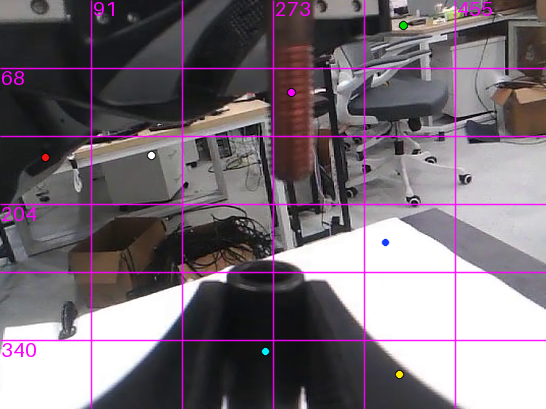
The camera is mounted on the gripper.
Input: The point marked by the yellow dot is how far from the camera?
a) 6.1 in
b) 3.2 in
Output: b) 3.2 in
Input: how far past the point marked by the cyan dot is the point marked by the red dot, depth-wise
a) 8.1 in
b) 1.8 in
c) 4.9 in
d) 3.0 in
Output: c) 4.9 in
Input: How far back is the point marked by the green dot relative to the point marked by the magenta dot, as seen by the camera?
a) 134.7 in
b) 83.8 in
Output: a) 134.7 in
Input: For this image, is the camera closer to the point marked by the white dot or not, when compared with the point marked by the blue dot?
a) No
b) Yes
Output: a) No
